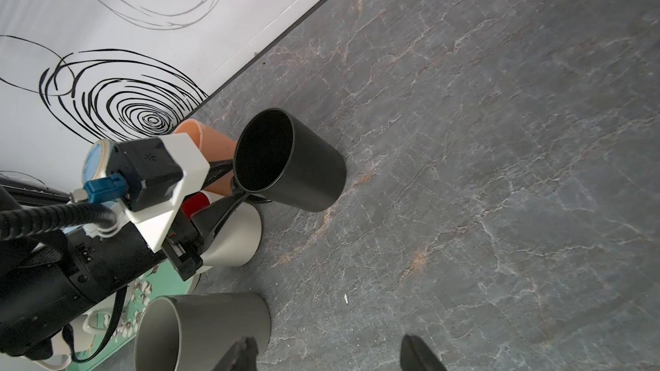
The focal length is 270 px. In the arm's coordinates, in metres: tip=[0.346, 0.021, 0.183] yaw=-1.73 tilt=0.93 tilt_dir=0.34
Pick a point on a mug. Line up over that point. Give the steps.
Mug: at (191, 326)
Going straight down, the gripper lands at: (433, 312)
Gap right in the picture ≈ -0.188 m
Gap up in the picture ≈ -0.011 m
Picture right, in the arm's axes = (cos(yaw), sin(yaw)) = (cos(-1.73), sin(-1.73)) = (-0.159, -0.987)
Picture up, in the arm's axes = (-sin(yaw), cos(yaw)) = (0.987, -0.159)
Move = gap right × picture right + gap up × picture up = -0.188 × (-0.159, -0.987) + (-0.011) × (0.987, -0.159) = (0.019, 0.187) m
New position = tip + move = (0.346, 0.021) + (0.019, 0.187) = (0.365, 0.208) m
Distance to move = √(0.019² + 0.187²) = 0.188 m
Lined up to begin with (within 0.02 m)? 0.188 ≥ 0.02, so no
